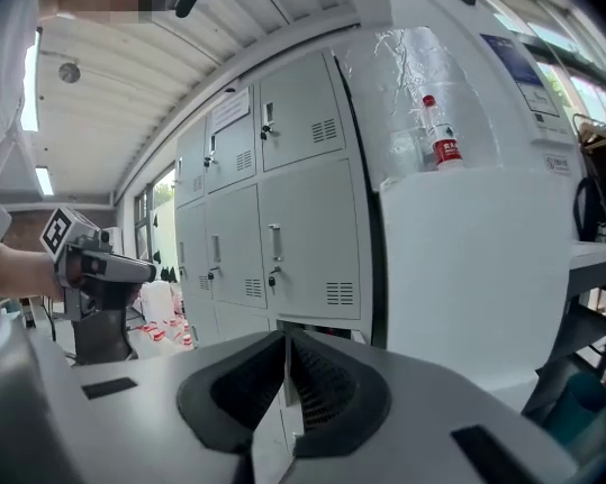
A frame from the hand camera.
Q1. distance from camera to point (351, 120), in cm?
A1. It's about 40.2 centimetres away.

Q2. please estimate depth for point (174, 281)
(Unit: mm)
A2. Estimated at 2095 millimetres.

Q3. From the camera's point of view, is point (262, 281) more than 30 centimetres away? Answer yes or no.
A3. yes

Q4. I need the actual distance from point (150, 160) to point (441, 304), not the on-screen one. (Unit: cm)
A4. About 332.7 centimetres.

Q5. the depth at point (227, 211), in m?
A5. I'd estimate 0.584 metres.

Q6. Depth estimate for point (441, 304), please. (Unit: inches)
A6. Estimated at 11.4 inches.

